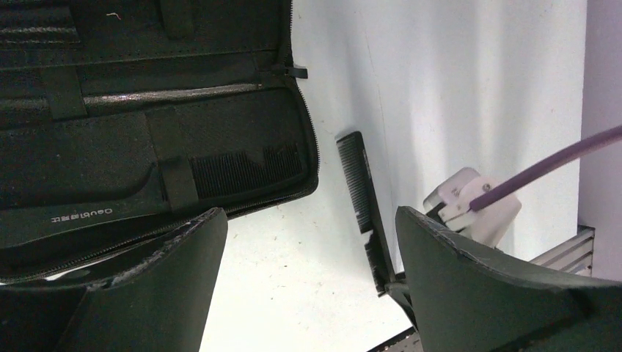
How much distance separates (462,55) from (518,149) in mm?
173

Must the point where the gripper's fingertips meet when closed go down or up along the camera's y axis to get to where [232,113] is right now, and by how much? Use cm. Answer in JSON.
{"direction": "up", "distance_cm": 6.6}

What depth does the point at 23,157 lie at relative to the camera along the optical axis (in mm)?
182

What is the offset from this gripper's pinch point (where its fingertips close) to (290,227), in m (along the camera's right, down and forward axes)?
(-0.019, 0.027, 0.134)

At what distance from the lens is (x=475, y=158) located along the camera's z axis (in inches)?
15.72

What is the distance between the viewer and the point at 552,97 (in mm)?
473

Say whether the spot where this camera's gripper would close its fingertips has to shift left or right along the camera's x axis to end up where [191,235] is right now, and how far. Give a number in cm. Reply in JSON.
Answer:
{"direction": "left", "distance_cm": 4.0}

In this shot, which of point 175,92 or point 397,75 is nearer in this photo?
point 175,92

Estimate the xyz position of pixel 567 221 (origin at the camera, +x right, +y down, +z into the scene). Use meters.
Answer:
(0.437, 0.078, 0.538)

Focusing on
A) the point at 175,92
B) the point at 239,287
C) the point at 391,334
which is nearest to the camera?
the point at 175,92

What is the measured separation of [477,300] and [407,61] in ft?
0.979

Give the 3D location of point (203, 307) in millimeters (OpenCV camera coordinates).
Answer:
(-42, 50, 120)

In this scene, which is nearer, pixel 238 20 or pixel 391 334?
pixel 238 20

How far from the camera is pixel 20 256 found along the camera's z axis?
0.591ft

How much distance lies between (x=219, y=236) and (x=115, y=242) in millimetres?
105

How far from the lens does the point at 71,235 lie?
191mm

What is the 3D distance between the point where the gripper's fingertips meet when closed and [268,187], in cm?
10.8

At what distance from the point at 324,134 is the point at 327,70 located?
0.187 feet

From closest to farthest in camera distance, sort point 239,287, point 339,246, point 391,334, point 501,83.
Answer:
point 239,287, point 339,246, point 391,334, point 501,83

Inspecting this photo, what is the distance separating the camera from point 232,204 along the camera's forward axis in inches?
9.26

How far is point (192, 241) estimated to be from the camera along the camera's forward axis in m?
0.109

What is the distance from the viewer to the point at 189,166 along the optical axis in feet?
0.732

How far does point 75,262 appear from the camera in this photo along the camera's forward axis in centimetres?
19.3

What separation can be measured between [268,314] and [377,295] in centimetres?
12.6

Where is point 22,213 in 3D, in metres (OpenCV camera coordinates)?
(-0.166, 0.021, 0.178)

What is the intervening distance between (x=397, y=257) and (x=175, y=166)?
25.0 centimetres

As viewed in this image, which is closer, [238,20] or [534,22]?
[238,20]
